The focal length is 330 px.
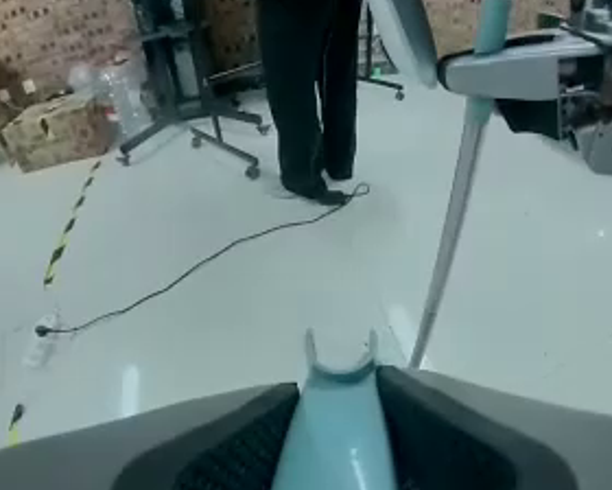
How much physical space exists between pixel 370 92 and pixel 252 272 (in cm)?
171.1

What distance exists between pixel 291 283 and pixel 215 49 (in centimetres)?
193.2

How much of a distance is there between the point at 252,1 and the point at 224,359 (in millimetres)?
2239

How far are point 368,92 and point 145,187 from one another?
1.595 metres

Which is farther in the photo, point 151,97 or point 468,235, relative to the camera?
point 151,97

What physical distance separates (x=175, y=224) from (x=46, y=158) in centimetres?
120.2

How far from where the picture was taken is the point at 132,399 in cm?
77.2

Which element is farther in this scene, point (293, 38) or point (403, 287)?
point (403, 287)

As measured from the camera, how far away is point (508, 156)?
4.824 ft

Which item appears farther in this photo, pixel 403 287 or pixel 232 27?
pixel 232 27

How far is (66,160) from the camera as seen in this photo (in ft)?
5.647

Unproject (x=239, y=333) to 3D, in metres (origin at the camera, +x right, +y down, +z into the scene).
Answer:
(-0.185, 0.245, 0.899)

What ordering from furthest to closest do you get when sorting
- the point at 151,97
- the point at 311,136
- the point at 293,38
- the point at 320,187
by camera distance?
1. the point at 151,97
2. the point at 320,187
3. the point at 311,136
4. the point at 293,38

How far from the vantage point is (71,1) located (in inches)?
63.29

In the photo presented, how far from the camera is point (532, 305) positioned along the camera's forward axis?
0.866 meters

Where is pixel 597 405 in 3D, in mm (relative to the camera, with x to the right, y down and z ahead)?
(721, 429, 615)

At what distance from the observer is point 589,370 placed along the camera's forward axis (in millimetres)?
685

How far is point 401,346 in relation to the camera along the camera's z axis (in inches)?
32.62

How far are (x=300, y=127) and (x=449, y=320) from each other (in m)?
0.767

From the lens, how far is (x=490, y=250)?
1.040 metres

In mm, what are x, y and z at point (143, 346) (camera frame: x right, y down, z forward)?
(-459, 290, 880)

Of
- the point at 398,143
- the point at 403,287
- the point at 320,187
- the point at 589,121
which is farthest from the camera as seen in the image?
the point at 398,143

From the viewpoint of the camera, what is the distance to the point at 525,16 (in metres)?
2.259
